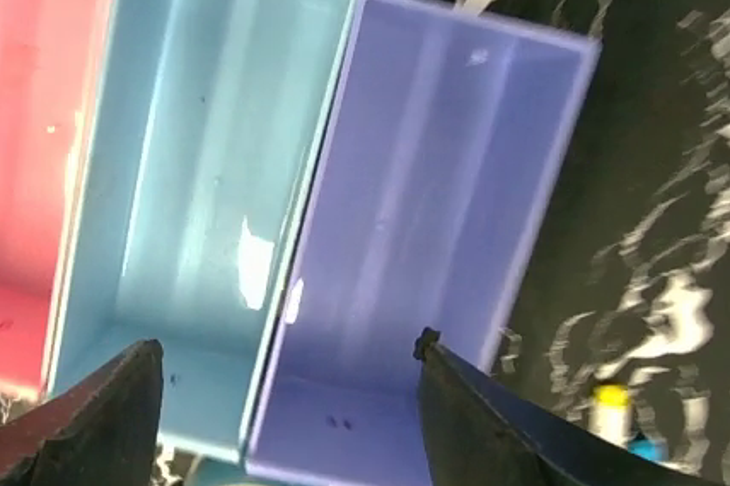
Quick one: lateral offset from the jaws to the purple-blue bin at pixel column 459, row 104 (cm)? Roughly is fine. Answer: right: 7 centimetres
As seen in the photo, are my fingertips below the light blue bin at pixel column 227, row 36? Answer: yes
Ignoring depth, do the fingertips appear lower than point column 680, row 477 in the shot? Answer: no
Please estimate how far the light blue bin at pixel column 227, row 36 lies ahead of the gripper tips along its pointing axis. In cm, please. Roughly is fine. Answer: 17 centimetres
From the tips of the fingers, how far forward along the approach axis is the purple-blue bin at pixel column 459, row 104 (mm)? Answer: 147 millimetres
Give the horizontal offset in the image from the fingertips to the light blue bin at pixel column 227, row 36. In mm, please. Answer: left: 24 millimetres
